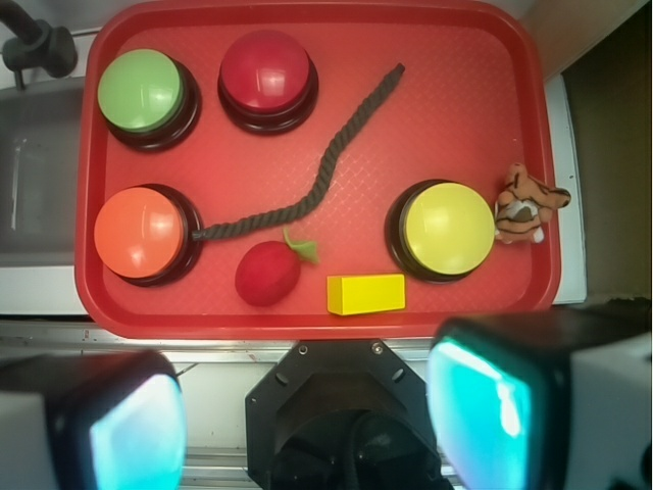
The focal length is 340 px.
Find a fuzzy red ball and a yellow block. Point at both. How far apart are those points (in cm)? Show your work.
Fuzzy red ball: pixel (268, 275), depth: about 25.2 cm
Yellow block: pixel (365, 295), depth: about 27.4 cm
Gap across the image: about 7.8 cm
Depth gap = 27.4 - 25.2 = 2.2 cm
Total distance = sqrt(gap across the image^2 + depth gap^2) = sqrt(7.8^2 + 2.2^2) = 8.1 cm
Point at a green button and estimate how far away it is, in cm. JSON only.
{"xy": [143, 91], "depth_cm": 26.2}
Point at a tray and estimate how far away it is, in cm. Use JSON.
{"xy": [481, 101], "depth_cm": 30.1}
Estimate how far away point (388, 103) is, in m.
0.30
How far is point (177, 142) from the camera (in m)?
0.29
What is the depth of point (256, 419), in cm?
27.0
